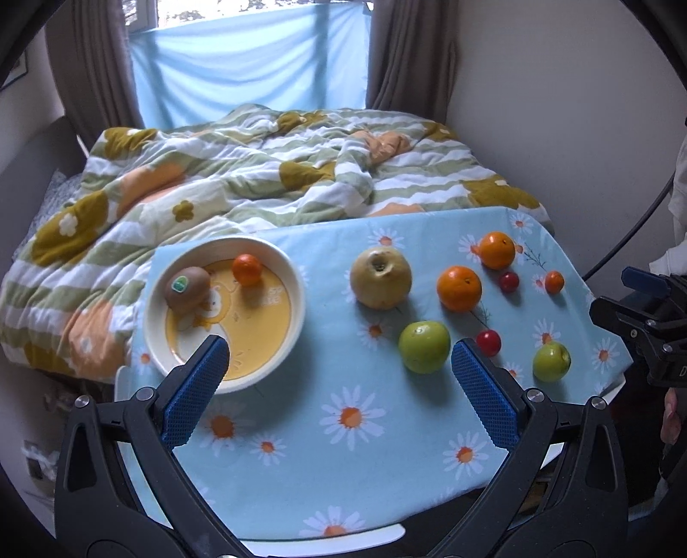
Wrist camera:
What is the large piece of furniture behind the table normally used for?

It is a bed, which is used for sleeping and resting.

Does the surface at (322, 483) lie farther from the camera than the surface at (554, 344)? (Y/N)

N

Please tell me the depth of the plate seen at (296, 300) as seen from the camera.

~28.1cm

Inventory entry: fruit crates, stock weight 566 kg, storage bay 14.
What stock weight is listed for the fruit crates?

566 kg

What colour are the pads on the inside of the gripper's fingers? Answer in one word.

Blue

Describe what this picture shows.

A black gripper reaches over a table with a daisy-patterned cloth, holding several fruits and a round dish, with a bed and a covered window behind it.

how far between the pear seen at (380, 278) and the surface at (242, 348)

~16.6cm

